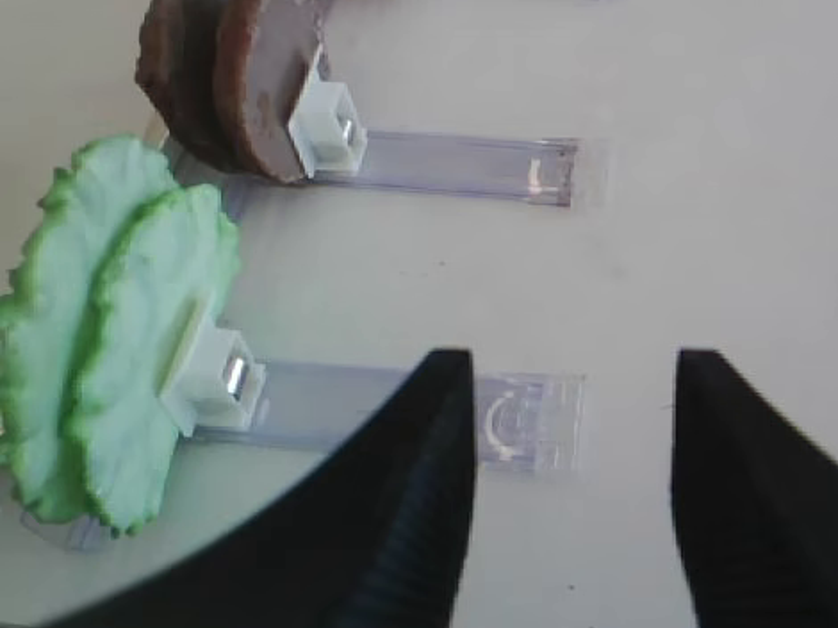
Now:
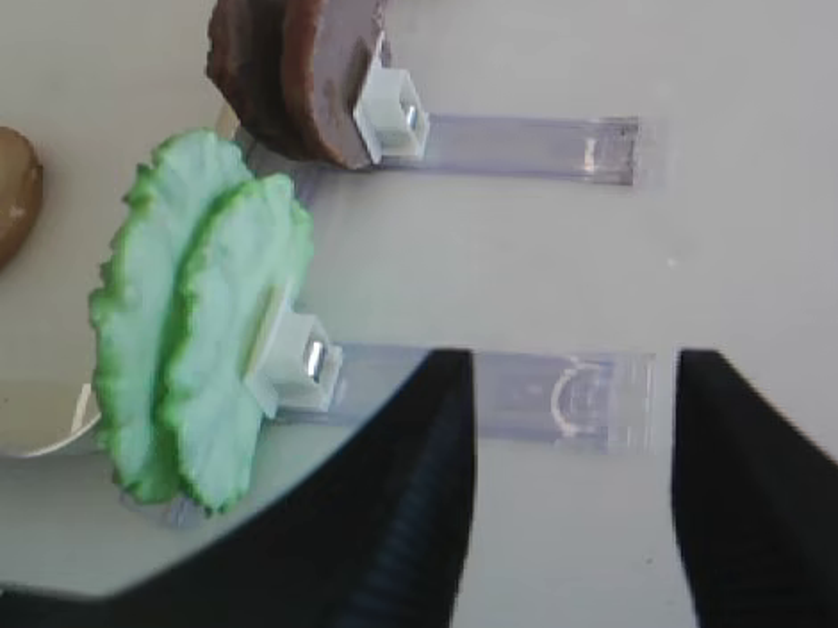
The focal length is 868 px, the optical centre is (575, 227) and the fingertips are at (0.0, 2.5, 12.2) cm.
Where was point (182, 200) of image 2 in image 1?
[101, 206]
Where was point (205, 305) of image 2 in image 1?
[121, 316]
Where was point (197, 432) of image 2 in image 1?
[106, 448]
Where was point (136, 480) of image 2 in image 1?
[38, 498]
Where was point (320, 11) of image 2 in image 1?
[255, 20]
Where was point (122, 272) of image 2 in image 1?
[33, 278]
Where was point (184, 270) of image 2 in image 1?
[100, 278]
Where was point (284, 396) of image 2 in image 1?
[202, 414]
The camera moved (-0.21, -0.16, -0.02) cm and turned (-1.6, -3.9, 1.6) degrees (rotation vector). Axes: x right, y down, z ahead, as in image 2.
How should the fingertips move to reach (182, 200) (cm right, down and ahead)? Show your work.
In image 1: (101, 206)
Lens distortion: small
Corrected for the turn = (101, 206) rotated by (1.6, 3.9, -1.6) degrees = (174, 195)
Parallax in x = 174 - 182 = -8 px, too small to triangulate
Depth ≈ 26.3 cm
Right of the camera = (x - centre x) * depth / focal length = (182 - 575) * 26.3 / 868 = -11.9 cm
Down from the camera = (y - centre y) * depth / focal length = (200 - 227) * 26.3 / 868 = -0.8 cm
From the fingertips = (right, down, depth) - fingertips = (-11.9, -0.8, 26.3) - (0.0, 2.5, 12.2) = (-11.9, -3.3, 14.1) cm
If I closed now, would that point be between the fingertips? no
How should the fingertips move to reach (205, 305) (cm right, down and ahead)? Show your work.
In image 1: (121, 316)
Lens distortion: small
Corrected for the turn = (121, 316) rotated by (1.6, 3.9, -1.6) degrees = (197, 300)
Parallax in x = 197 - 205 = -8 px, too small to triangulate
Depth ≈ 26.5 cm
Right of the camera = (x - centre x) * depth / focal length = (205 - 575) * 26.5 / 868 = -11.3 cm
Down from the camera = (y - centre y) * depth / focal length = (305 - 227) * 26.5 / 868 = 2.4 cm
From the fingertips = (right, down, depth) - fingertips = (-11.3, 2.4, 26.5) - (0.0, 2.5, 12.2) = (-11.3, -0.1, 14.3) cm
If I closed now, would that point be between the fingertips? no
